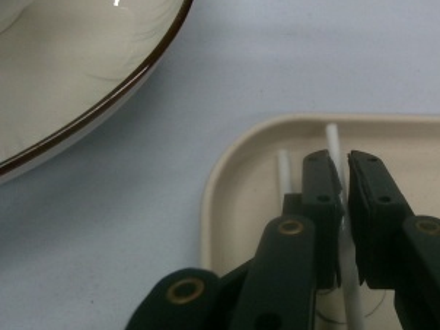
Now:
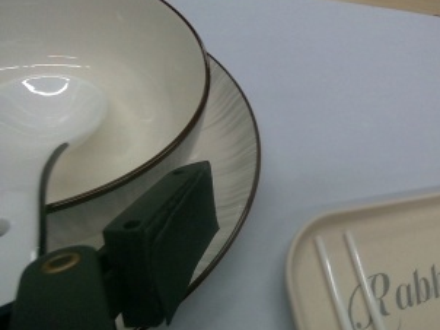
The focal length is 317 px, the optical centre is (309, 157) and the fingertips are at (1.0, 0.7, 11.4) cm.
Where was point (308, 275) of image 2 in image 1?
[252, 202]
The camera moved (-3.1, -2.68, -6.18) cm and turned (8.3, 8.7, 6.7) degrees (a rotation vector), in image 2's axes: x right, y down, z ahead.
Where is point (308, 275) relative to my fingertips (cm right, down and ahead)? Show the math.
Match in image 1: (252, 202)
Lens distortion: small
With the camera's turn undone = (252, 202) rotated by (-8.3, -8.7, -6.7) degrees = (207, 263)
Shift in x = 207 - 308 = -101 px
Pixels from centre = 207 - 309 = -102 px
Depth = (focal length * move right - pixels from centre * move ahead) / shift = (317 * (-3.1) - (-102) * (-6.18)) / (-101) = (-982.7 - 630.36) / (-101) = -1613.06 / (-101) = 16.0 cm
Right of the camera = (x - centre x) * depth / focal length = (308 - 309) * 16.0 / 317 = -0.1 cm
Down from the camera = (y - centre y) * depth / focal length = (275 - 157) * 16.0 / 317 = 6.0 cm
From the fingertips = (right, down, depth) - fingertips = (-0.1, 6.0, 16.0) - (1.0, 0.7, 11.4) = (-1.1, 5.3, 4.6) cm
Between the fingers? no
